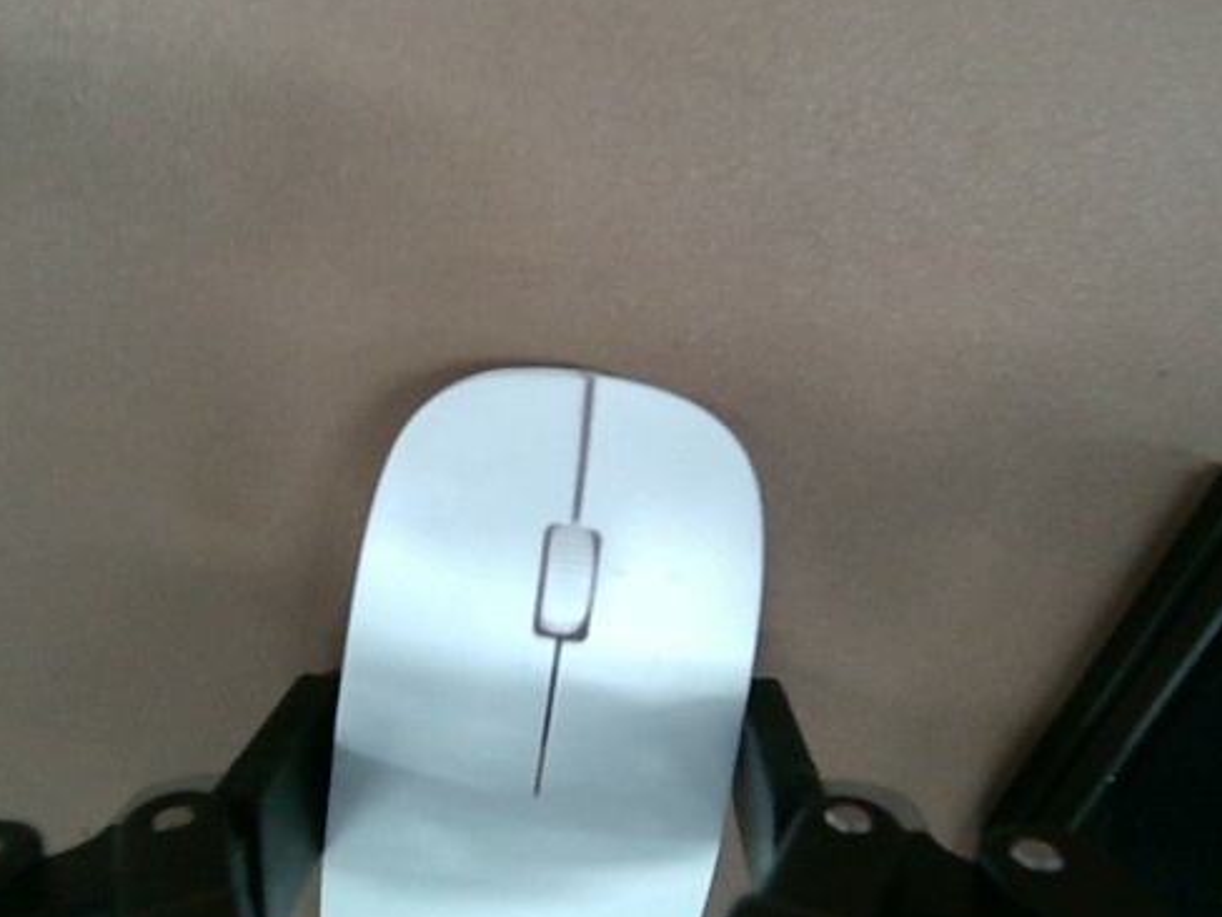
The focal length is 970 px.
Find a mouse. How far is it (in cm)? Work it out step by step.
Position in the image: (559, 585)
Edge pixels: (341, 666), (742, 706)
Size in the image = √((742 − 341)² + (706 − 666)²) = 403 px
Real size ≈ 5.6 cm
Depth = focal length × real size / size in the image = 970 × 5.6 / 403 = 13.5 cm
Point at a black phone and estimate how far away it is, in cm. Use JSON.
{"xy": [1218, 750], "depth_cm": 14.9}
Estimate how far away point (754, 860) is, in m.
0.133
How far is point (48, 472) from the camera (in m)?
0.139
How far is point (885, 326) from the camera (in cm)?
14.5
